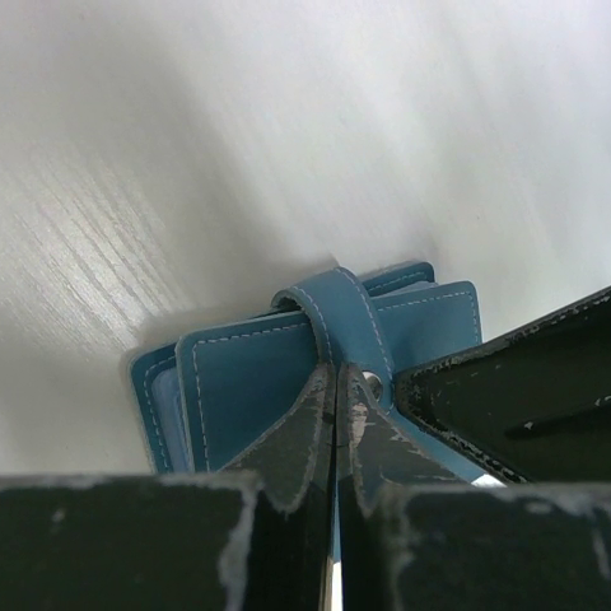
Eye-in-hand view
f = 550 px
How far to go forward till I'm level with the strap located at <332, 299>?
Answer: 1.3 centimetres
